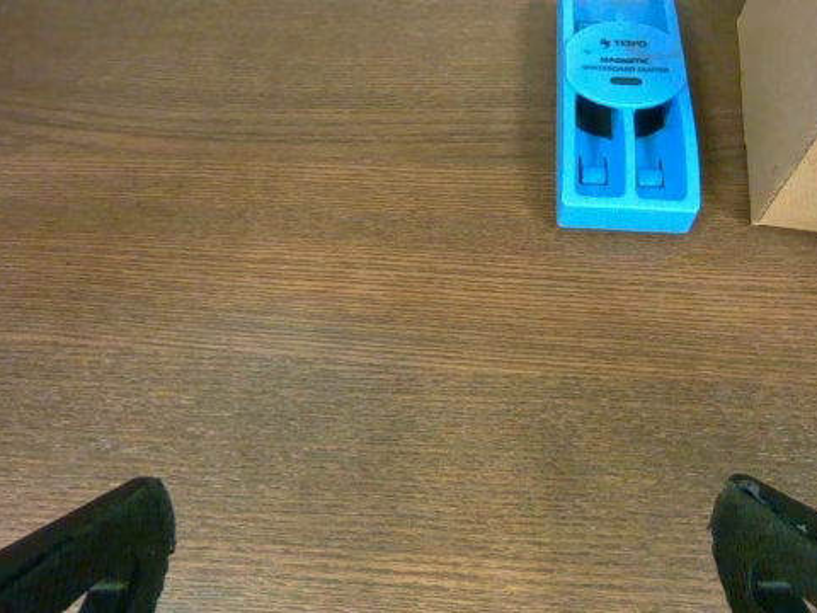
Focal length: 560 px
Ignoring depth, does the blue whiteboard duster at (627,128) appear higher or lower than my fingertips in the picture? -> higher
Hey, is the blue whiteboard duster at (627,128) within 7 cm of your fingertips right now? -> no
